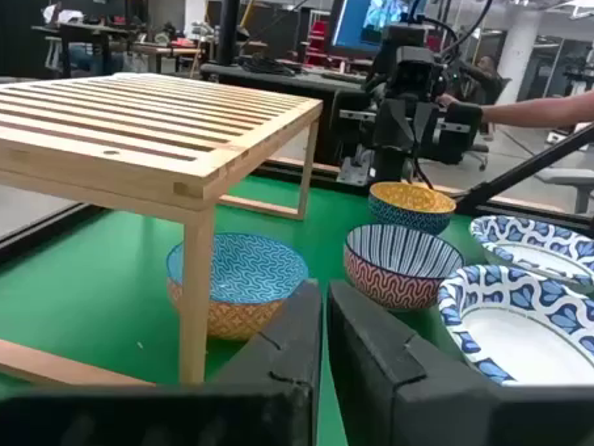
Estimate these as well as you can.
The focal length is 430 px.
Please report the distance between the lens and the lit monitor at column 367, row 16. 93.6 centimeters
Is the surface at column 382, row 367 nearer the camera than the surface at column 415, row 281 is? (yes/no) yes
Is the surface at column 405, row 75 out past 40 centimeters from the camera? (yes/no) yes
